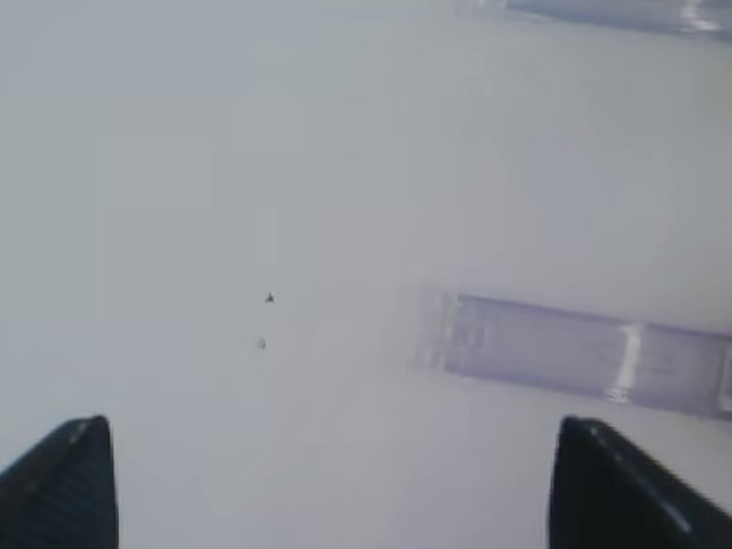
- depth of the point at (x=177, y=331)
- 36.8 cm
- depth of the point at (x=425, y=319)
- 36.3 cm
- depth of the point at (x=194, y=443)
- 36.9 cm
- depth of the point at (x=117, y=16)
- 36.6 cm
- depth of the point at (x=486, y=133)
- 36.1 cm
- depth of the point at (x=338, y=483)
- 36.7 cm
